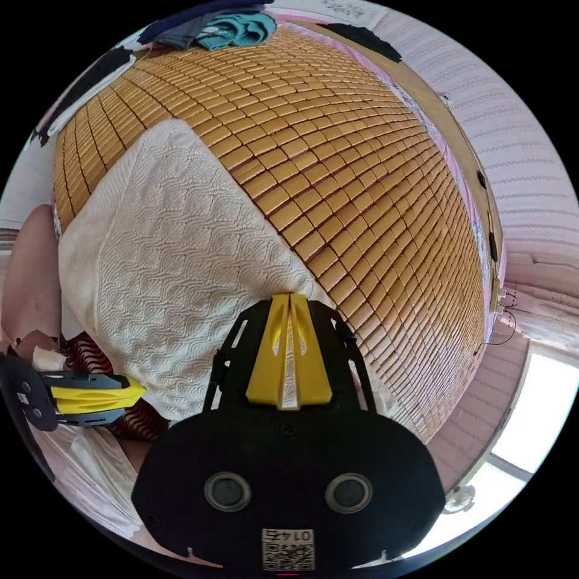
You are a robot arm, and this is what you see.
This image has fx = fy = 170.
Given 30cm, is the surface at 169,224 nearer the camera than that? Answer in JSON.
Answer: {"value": true}
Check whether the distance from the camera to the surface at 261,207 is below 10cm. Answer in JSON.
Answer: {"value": false}
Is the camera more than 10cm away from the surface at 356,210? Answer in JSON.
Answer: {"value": true}
